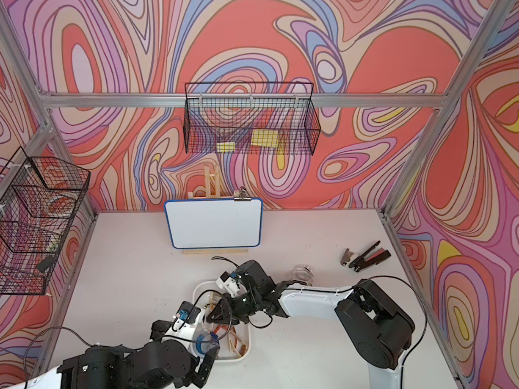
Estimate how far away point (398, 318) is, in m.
0.54
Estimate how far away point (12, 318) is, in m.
0.82
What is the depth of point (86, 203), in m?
1.21
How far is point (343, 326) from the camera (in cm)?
53.6
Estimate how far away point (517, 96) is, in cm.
70.7
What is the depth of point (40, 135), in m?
0.91
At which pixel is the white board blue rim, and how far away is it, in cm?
(191, 224), 98.8 cm
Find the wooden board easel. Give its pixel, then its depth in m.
(210, 183), 0.906 m
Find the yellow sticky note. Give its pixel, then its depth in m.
(269, 138), 0.913 m
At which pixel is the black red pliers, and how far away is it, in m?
(358, 262), 1.045 m
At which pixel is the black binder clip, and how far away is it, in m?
(242, 197), 0.908 m
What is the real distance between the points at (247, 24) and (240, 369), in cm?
90.4
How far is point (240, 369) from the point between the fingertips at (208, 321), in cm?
15.5
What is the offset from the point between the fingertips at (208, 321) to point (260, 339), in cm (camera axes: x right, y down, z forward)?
15.0, 6.2, 3.8
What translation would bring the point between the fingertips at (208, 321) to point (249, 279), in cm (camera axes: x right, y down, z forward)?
10.7, -13.5, -12.2
